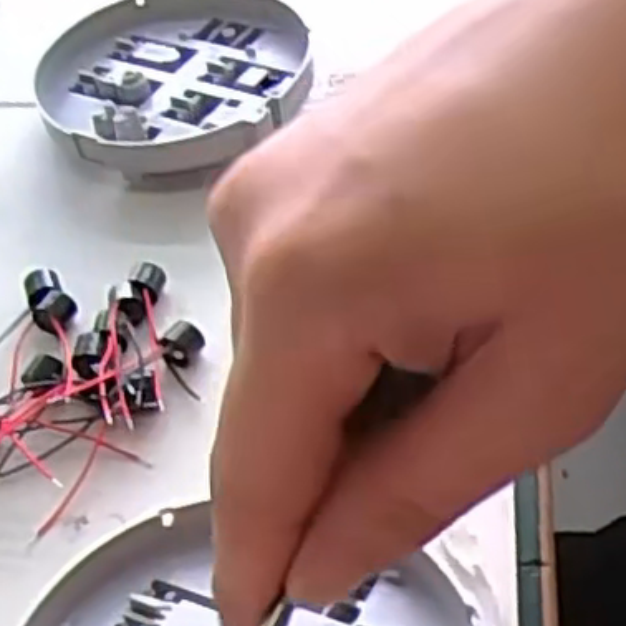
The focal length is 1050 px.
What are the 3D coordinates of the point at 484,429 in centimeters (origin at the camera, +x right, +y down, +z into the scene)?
(2.9, 2.0, 18.0)

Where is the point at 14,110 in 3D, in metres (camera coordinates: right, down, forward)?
(-0.120, -0.082, 0.420)

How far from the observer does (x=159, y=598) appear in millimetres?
258

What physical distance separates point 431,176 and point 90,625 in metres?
0.145

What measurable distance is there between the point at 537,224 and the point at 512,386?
0.093 ft

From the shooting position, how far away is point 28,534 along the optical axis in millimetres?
287

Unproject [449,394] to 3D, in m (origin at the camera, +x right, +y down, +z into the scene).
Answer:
(0.024, 0.014, 0.182)

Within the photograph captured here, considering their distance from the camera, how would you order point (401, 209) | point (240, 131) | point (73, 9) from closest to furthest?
point (401, 209), point (240, 131), point (73, 9)

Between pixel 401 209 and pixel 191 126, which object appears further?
pixel 191 126

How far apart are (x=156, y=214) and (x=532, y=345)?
0.227 metres

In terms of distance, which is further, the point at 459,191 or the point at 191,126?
the point at 191,126

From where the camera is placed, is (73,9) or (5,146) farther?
(73,9)

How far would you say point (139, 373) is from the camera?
30.8 cm

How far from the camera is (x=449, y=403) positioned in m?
0.182

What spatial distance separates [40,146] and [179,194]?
0.187 ft

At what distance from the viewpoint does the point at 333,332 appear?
171mm

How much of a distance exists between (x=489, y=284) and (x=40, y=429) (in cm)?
17.7

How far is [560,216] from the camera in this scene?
0.546ft

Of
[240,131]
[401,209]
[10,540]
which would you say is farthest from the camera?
[240,131]

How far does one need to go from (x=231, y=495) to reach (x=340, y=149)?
0.064m

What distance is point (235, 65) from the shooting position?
0.402m

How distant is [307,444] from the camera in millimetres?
181

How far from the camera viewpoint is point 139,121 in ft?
1.244
